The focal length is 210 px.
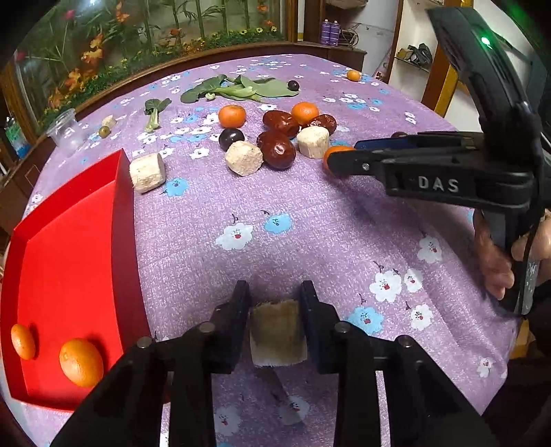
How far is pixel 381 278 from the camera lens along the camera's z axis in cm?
13.1

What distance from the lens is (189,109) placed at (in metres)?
0.283

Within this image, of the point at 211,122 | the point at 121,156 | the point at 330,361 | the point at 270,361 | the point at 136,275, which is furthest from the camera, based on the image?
the point at 211,122

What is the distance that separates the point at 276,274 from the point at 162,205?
118 mm

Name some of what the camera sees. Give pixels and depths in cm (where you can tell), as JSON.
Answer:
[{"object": "beige cut chunk", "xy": [277, 334], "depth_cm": 9.7}, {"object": "red tray", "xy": [69, 241]}]

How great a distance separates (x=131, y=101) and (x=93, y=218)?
418mm

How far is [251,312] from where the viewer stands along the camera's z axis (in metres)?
0.107

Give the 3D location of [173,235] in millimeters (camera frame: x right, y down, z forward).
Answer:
(-79, 3, 151)

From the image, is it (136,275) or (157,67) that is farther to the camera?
(157,67)

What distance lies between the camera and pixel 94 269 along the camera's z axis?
0.429ft

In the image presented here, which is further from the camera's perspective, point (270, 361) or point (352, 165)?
point (352, 165)

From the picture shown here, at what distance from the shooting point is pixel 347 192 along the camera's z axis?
0.572 ft

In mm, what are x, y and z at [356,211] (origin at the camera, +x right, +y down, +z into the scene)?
(67, -17, 162)

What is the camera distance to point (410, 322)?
11.2 centimetres

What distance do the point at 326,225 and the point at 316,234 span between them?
12 mm

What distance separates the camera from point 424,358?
0.051m

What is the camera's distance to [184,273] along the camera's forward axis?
5.29 inches

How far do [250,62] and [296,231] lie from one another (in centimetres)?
58.7
